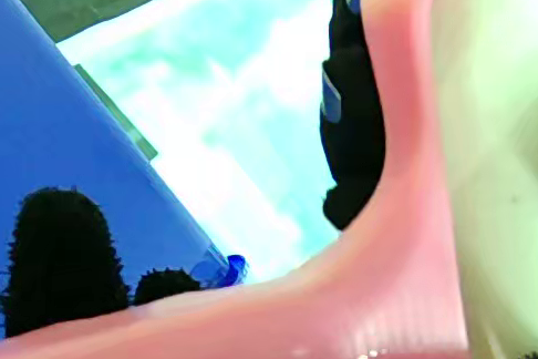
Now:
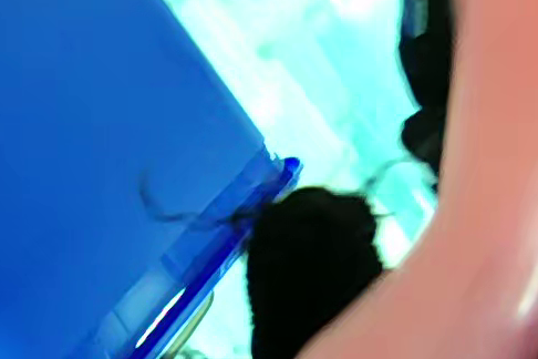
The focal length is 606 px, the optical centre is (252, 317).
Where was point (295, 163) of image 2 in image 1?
[239, 260]
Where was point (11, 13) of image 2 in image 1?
out of view
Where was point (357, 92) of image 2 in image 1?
[299, 174]
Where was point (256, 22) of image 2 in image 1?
[200, 112]
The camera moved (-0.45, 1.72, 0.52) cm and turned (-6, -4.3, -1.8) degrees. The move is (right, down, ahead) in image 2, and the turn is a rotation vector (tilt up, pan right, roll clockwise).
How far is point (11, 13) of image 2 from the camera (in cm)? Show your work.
Same point in image 1: out of view, so can't triangulate
Depth: about 22.7 cm
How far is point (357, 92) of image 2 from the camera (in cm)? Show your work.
Same point in image 1: (299, 174)
Lens distortion: small
With the camera's turn undone = (299, 174) rotated by (6, 4.3, 1.8) degrees = (353, 106)
Shift in y = 106 - 92 = 14 px
Pixels from centre = 106 - 317 = -211 px
Depth = (focal length * move down - pixels from centre * move ahead) / shift = (606 * 1.72 - (-211) * 0.52) / 14 = (1042.32 - (-109.72)) / 14 = 1152.04 / 14 = 82.3 cm
